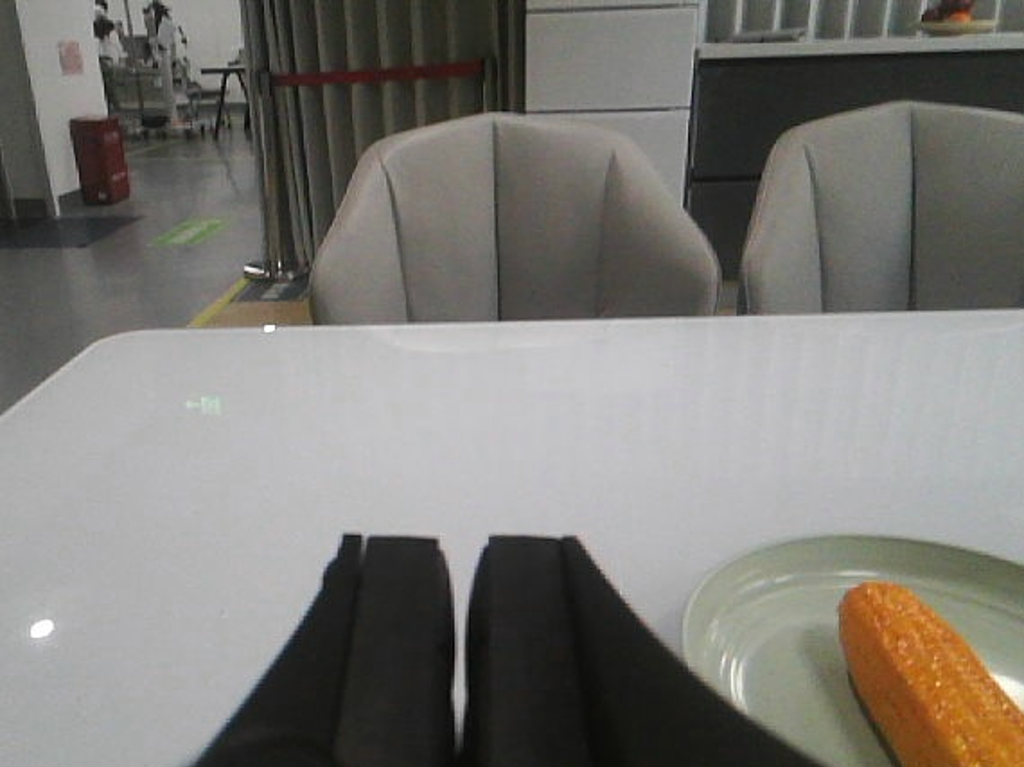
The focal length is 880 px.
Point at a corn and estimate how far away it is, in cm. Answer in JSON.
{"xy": [960, 740], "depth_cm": 28.8}
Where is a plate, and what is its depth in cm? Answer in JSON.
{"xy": [760, 624], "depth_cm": 39.6}
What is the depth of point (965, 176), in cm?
110.1
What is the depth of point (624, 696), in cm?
7.7
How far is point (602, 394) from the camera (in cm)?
69.0
